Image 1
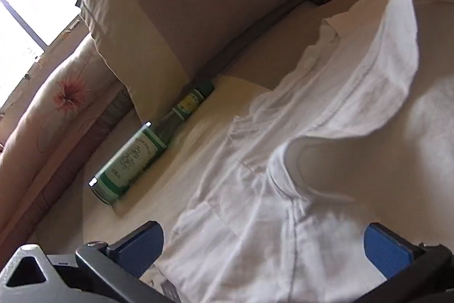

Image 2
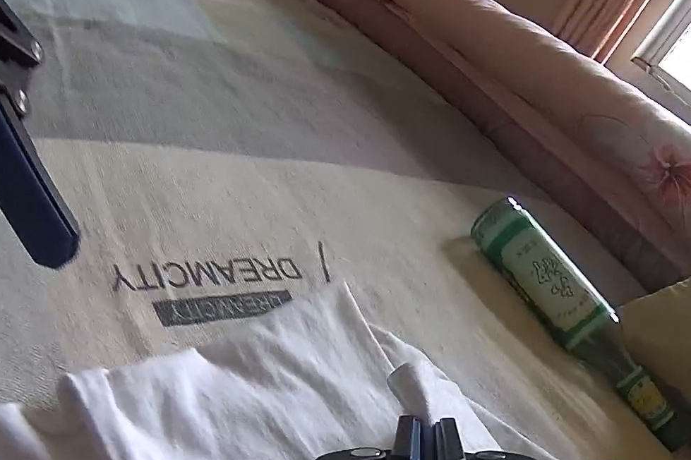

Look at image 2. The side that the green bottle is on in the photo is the right.
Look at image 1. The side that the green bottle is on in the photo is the left.
